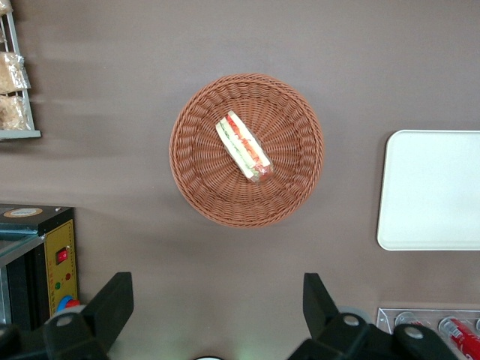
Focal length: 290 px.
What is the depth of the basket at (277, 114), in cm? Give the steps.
Real size ≈ 29.3 cm
Edge pixels: (169, 150), (323, 150)
Apparent size = 323 - 169 = 154 px
Depth = focal length × real size / apparent size = 290 × 29.3 / 154 = 55.2 cm
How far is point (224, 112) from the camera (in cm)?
58.2
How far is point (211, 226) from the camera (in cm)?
63.8
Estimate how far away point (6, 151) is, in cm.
59.9
